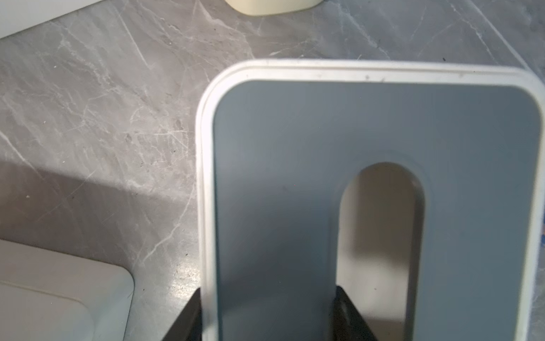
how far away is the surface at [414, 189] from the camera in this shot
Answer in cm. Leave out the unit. 8.6
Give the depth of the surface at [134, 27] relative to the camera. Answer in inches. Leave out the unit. 9.3
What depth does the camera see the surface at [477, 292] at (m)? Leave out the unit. 0.090
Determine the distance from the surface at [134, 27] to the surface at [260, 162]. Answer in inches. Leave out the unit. 9.7
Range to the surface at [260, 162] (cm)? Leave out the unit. 7.7
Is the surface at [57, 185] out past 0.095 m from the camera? Yes.
